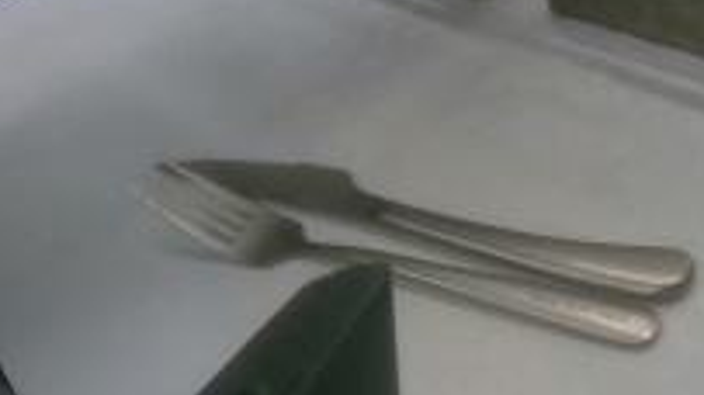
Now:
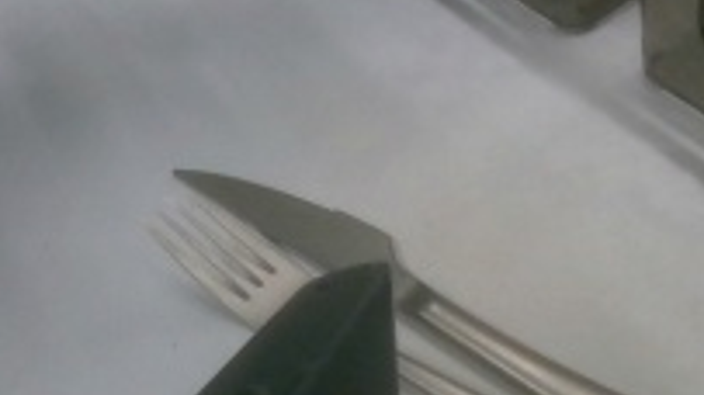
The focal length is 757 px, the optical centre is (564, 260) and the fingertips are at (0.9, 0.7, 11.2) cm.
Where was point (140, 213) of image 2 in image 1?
[132, 186]
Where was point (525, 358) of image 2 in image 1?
[473, 230]
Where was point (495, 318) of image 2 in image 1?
[445, 209]
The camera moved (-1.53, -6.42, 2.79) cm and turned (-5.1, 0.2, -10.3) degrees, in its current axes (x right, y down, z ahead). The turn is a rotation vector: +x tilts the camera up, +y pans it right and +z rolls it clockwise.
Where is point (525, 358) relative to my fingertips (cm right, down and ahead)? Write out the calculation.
In image 1: (473, 230)
Lens distortion: small
With the camera's turn undone = (473, 230) rotated by (5.1, -0.2, 10.3) degrees = (483, 146)
Parallax in y = 146 - 358 = -212 px
Pixels from centre = 146 - 260 = -114 px
Depth = (focal length * move down - pixels from centre * move ahead) / parallax = (757 * (-6.42) - (-114) * 2.79) / (-212) = (-4859.94 - (-318.06)) / (-212) = -4541.88 / (-212) = 21.4 cm
Right of the camera = (x - centre x) * depth / focal length = (525 - 564) * 21.4 / 757 = -1.1 cm
Down from the camera = (y - centre y) * depth / focal length = (358 - 260) * 21.4 / 757 = 2.8 cm
From the fingertips = (right, down, depth) - fingertips = (-1.1, 2.8, 21.4) - (0.9, 0.7, 11.2) = (-2.0, 2.1, 10.2) cm
Between the fingers? no
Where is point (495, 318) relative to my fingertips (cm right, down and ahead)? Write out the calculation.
In image 1: (445, 209)
Lens distortion: small
With the camera's turn undone = (445, 209) rotated by (5.1, -0.2, 10.3) degrees = (458, 120)
Parallax in y = 120 - 318 = -198 px
Pixels from centre = 120 - 260 = -140 px
Depth = (focal length * move down - pixels from centre * move ahead) / parallax = (757 * (-6.42) - (-140) * 2.79) / (-198) = (-4859.94 - (-390.6)) / (-198) = -4469.34 / (-198) = 22.6 cm
Right of the camera = (x - centre x) * depth / focal length = (495 - 564) * 22.6 / 757 = -2.1 cm
Down from the camera = (y - centre y) * depth / focal length = (318 - 260) * 22.6 / 757 = 1.7 cm
From the fingertips = (right, down, depth) - fingertips = (-2.1, 1.7, 22.6) - (0.9, 0.7, 11.2) = (-3.0, 1.0, 11.4) cm
Between the fingers? no
